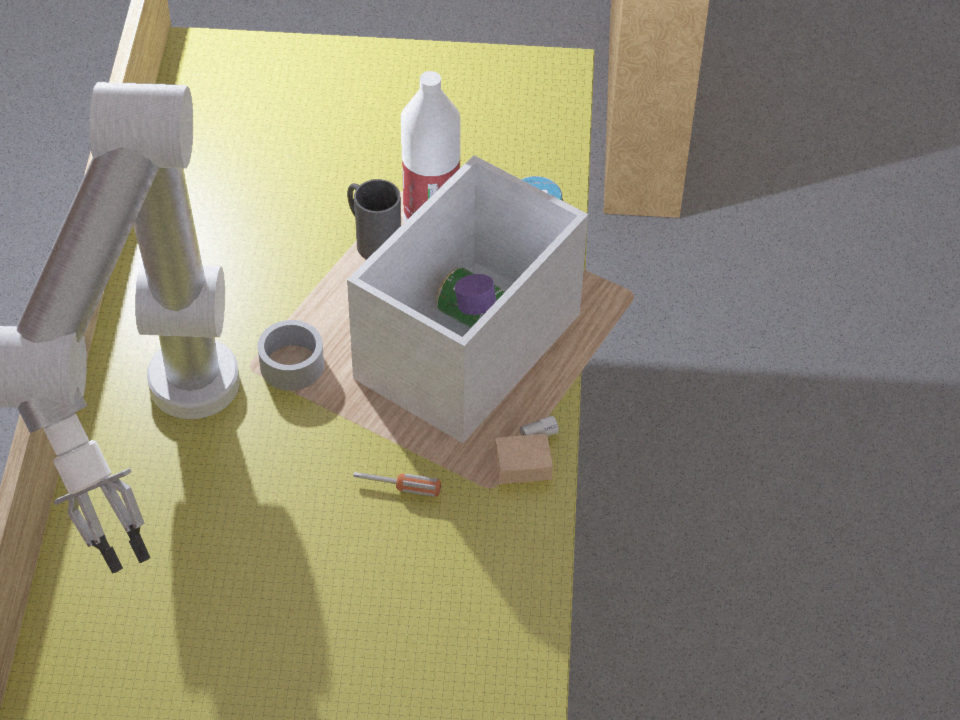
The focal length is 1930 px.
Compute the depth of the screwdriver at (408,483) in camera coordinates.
I'd estimate 2.69 meters.
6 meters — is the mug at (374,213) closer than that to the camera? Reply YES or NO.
YES
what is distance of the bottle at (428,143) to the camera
2.83 meters, roughly.
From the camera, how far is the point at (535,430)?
It's about 2.75 meters away.
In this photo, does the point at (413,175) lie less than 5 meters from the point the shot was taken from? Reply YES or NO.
YES
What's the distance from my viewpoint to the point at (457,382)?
Roughly 2.67 meters from the viewpoint.
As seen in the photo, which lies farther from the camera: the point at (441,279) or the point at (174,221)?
It would be the point at (441,279).
